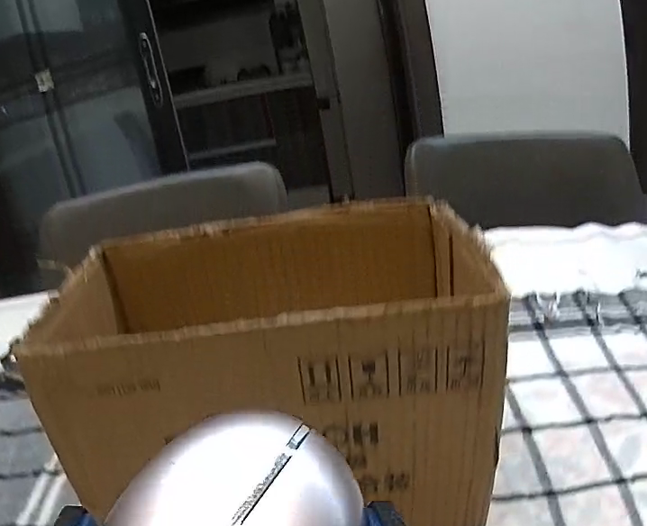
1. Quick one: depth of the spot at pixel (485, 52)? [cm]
138.9
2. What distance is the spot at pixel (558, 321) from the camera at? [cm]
49.0
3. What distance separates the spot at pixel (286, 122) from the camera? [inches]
133.7
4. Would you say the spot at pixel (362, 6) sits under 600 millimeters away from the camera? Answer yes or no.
no
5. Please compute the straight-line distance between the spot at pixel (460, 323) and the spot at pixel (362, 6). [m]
1.555
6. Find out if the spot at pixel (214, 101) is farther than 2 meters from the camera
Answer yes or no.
yes
